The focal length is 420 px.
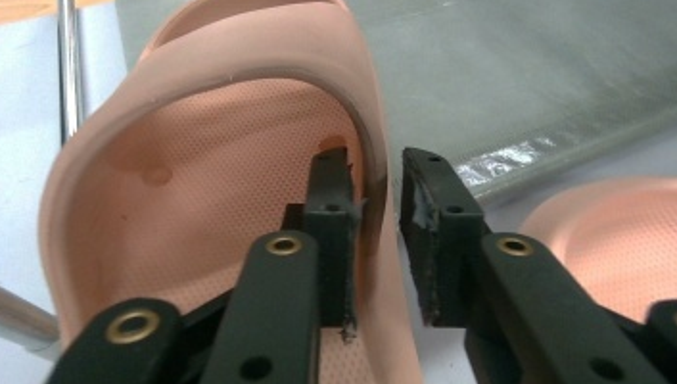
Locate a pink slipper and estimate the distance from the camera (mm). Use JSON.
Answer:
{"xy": [210, 152], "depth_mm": 144}

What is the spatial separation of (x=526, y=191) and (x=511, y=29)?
112 millimetres

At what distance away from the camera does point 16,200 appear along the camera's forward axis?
183 mm

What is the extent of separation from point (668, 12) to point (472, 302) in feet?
0.88

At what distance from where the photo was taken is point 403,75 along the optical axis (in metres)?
0.22

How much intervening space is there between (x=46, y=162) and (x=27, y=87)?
59 millimetres

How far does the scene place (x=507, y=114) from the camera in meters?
0.20

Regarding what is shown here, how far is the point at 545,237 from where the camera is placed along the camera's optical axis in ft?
0.41

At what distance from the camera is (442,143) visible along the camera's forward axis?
0.19m

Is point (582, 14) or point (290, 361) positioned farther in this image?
point (582, 14)

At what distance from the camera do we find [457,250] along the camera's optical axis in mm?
83

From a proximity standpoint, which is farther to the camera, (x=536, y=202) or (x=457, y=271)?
(x=536, y=202)

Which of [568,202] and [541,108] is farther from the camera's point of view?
[541,108]

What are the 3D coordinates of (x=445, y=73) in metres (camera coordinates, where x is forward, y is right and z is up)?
(0.218, 0.057, 0.062)

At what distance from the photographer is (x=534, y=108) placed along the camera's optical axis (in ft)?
0.67

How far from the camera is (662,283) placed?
137 mm

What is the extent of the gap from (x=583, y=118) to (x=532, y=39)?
63mm

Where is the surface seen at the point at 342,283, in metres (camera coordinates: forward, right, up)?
(0.081, 0.001, -0.018)
